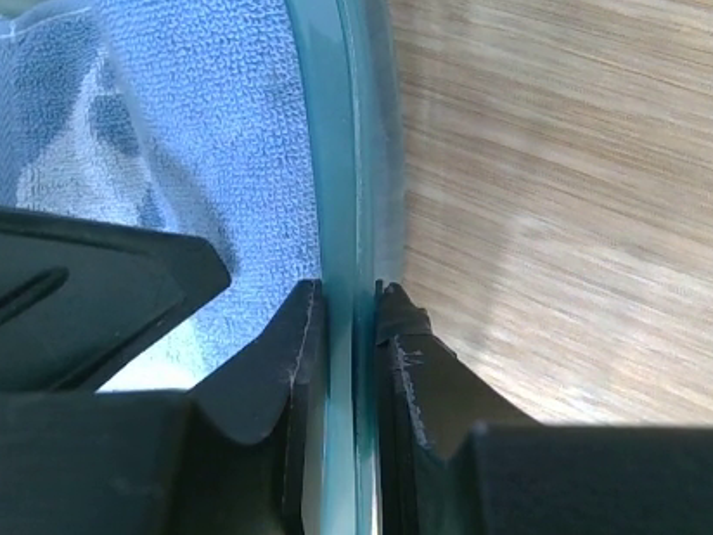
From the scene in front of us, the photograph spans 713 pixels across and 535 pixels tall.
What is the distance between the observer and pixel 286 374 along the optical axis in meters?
0.093

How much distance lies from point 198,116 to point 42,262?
0.143 feet

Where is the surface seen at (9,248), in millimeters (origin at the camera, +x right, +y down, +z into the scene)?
(-67, -4, 131)

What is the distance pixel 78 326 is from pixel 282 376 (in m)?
0.069

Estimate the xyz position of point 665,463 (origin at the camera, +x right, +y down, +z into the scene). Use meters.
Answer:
(0.015, 0.010, 0.034)

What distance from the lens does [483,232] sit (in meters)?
0.194

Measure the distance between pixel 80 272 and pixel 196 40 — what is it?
53 mm

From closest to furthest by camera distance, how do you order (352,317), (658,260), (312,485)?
(312,485) → (352,317) → (658,260)

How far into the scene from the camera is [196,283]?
154 millimetres

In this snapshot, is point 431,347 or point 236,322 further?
point 236,322

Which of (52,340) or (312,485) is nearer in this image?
(312,485)

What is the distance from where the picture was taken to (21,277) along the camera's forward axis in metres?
0.134

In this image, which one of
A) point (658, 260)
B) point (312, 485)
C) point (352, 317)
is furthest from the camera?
point (658, 260)

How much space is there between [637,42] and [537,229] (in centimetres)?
5.5

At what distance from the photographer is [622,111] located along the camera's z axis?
6.37 inches

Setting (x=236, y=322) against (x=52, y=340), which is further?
(x=236, y=322)

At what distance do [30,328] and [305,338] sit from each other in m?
0.064

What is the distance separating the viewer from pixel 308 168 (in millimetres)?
148

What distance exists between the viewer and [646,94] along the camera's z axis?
15.7 centimetres

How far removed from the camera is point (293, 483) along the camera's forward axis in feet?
0.233

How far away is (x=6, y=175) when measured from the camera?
0.195 m

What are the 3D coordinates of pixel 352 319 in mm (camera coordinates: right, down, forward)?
(-1, 10, 132)

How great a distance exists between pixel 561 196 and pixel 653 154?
0.025 meters
